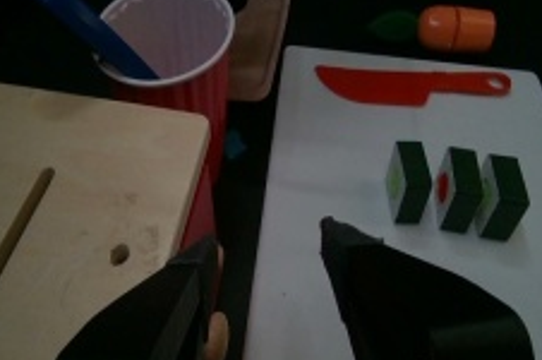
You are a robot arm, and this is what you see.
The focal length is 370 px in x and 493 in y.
A list sorted from nearest to farthest from the camera puts the red knife near (411, 87) before the blue knife near (87, 20). Is that order correct or wrong?
Answer:
Wrong
After a vertical flip of this frame, where would the wooden box near (75, 183) appear: left or right?
Answer:
Left
To look directly at the orange toy near (459, 27), should a person facing the camera head-on turn right or left?
Answer:
Left
